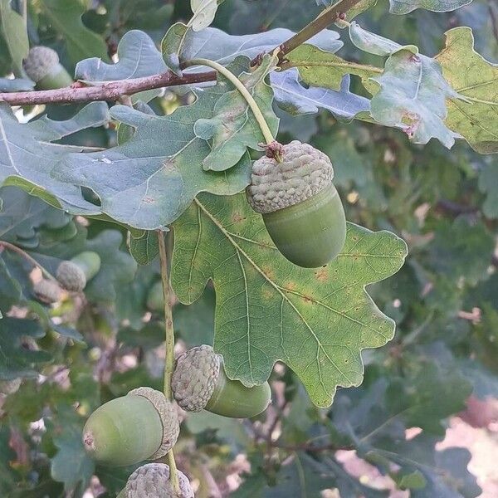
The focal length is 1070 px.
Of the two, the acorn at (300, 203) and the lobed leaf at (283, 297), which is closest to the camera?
the acorn

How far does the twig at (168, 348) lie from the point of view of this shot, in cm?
25.1 centimetres

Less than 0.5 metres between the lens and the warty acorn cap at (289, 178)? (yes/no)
yes

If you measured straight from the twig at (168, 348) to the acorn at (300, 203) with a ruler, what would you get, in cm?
4.8 centimetres

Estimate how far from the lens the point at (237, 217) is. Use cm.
27.4 centimetres

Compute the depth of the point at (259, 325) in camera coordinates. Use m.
0.276 metres

